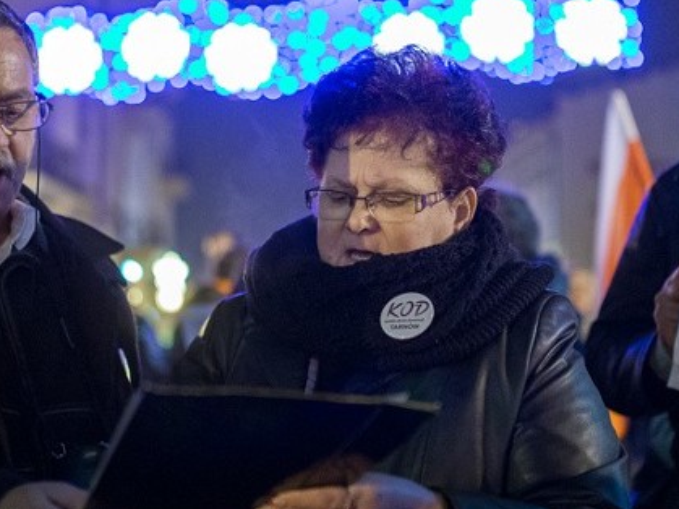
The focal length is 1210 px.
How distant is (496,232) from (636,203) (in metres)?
5.19

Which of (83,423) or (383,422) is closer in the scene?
(383,422)

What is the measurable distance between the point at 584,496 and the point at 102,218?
29.5m

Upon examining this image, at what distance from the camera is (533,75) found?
12.0 metres

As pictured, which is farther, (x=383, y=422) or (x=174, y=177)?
(x=174, y=177)

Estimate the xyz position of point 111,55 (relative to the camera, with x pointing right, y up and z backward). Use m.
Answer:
(-2.74, 2.38, -14.52)

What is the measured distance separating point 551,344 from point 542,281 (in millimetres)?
120

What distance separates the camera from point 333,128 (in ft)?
7.46

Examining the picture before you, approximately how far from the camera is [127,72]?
47.3ft

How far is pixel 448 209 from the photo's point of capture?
2.27 m

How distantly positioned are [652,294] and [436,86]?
116 centimetres

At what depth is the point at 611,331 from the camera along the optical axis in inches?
125

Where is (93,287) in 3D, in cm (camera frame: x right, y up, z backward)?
(-51, -7, -252)

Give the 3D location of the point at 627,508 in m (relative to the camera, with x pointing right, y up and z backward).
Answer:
(0.49, -0.43, -2.05)

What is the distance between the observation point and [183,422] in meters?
1.45

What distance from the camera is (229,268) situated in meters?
8.61

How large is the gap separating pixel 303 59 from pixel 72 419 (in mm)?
11139

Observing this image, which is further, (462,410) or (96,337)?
(96,337)

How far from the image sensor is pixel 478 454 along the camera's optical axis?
2.05 metres

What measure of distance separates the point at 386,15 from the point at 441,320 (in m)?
10.9

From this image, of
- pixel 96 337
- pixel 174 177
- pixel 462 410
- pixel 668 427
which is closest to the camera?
pixel 462 410

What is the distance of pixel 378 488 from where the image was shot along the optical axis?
1689 millimetres

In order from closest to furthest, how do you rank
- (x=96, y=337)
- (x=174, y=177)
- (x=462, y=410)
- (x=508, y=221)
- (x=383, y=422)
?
(x=383, y=422), (x=462, y=410), (x=96, y=337), (x=508, y=221), (x=174, y=177)
